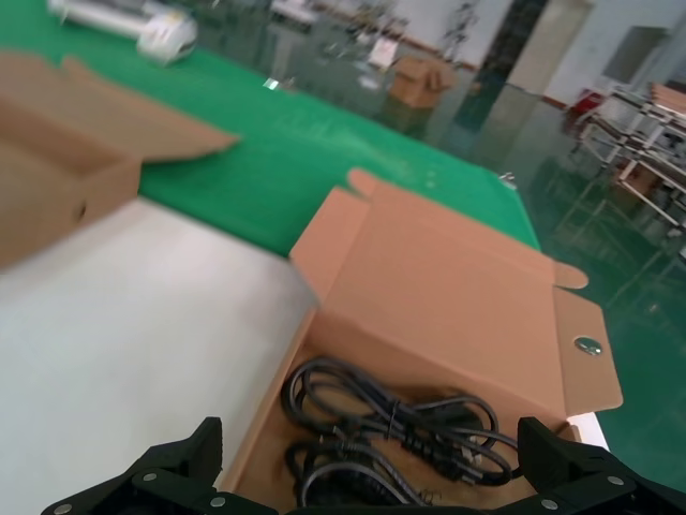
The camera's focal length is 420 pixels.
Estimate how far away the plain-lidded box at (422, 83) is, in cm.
419.1
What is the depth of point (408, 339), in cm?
35.6
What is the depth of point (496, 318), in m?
0.414
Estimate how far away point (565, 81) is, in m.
6.493
